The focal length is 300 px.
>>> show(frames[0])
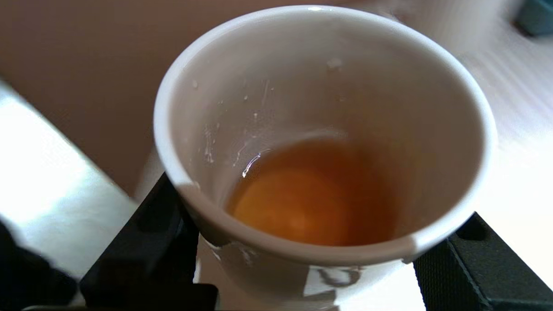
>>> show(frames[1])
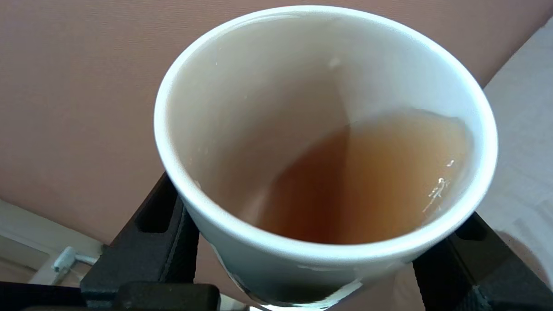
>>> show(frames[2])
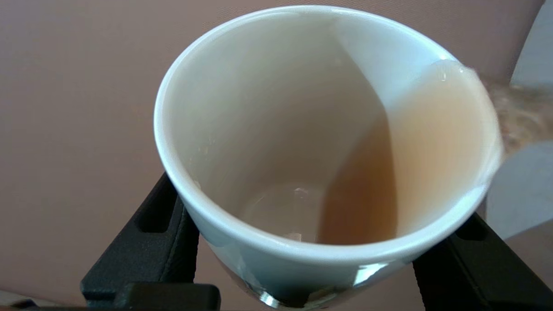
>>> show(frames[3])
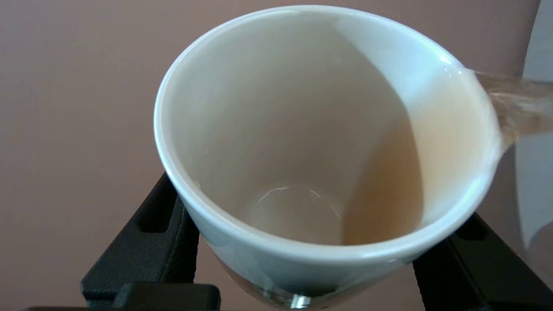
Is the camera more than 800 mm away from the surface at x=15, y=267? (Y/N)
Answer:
N
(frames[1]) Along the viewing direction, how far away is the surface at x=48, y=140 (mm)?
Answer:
301 mm
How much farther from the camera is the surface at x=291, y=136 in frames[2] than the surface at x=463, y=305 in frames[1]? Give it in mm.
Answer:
83 mm
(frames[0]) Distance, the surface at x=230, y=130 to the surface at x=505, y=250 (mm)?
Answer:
97 mm
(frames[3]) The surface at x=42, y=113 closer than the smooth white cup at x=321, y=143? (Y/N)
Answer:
N
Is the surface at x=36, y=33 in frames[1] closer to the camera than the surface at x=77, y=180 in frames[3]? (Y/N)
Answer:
Y
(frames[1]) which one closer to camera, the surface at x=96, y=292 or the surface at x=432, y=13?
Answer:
the surface at x=96, y=292
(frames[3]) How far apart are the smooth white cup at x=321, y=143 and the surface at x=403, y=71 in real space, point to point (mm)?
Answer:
51 mm
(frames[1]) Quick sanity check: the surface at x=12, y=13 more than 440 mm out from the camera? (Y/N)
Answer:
N
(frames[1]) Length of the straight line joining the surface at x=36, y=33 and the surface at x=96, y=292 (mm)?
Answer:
296 mm
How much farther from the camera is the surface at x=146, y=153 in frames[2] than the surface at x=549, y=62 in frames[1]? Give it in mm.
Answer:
76 mm
